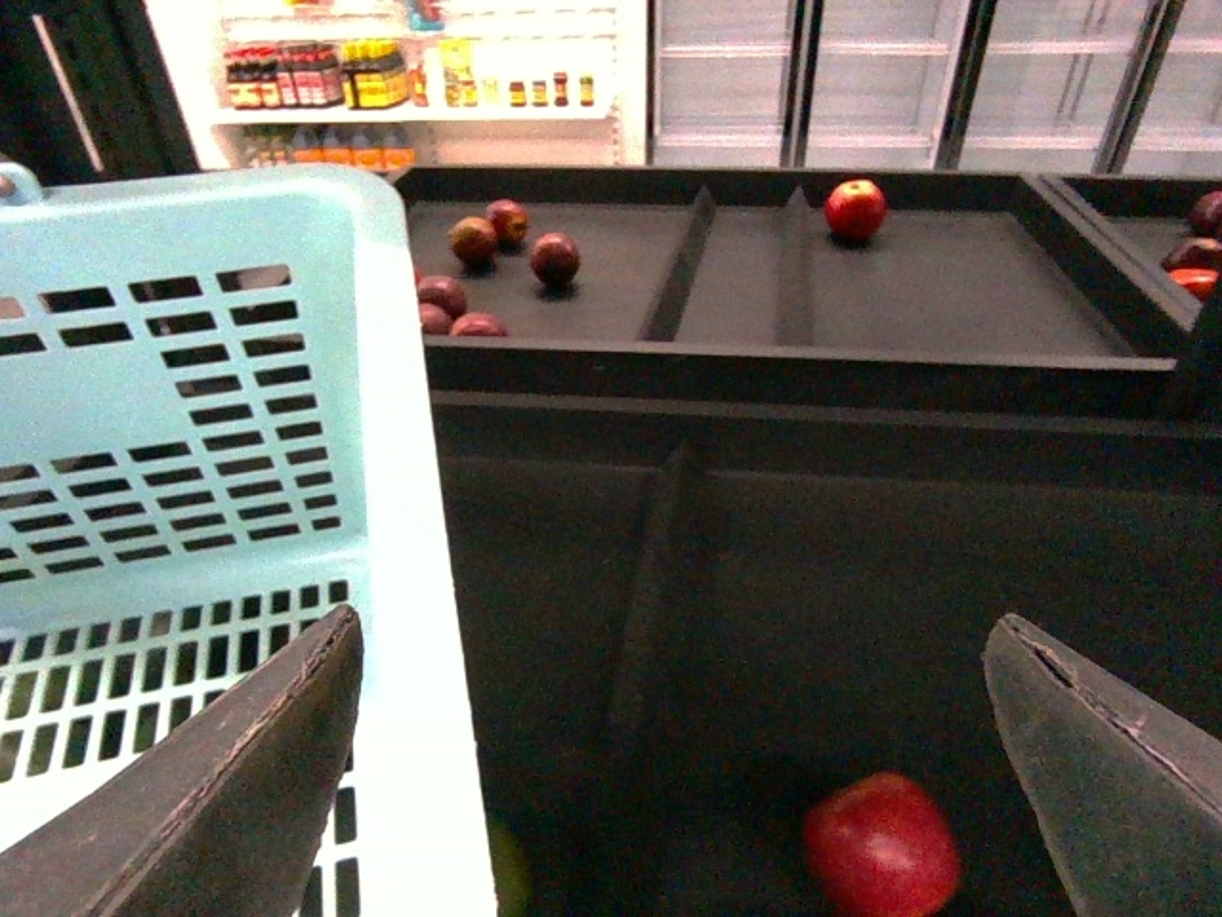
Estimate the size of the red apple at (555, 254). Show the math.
Real span ≈ 7.5 cm
Edges: (555, 234), (555, 287)
Span in pixels = 287 - 234 = 53 px
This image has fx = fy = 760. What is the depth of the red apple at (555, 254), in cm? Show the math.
Depth = focal length · real span / span in pixels = 760 · 7.5 / 53 = 107.5 cm
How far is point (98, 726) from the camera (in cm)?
32.5
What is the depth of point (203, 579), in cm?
36.3
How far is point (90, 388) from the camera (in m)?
0.29
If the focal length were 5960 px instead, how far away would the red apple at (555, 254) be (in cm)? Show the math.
Depth = focal length · real span / span in pixels = 5960 · 7.5 / 53 = 843.4 cm
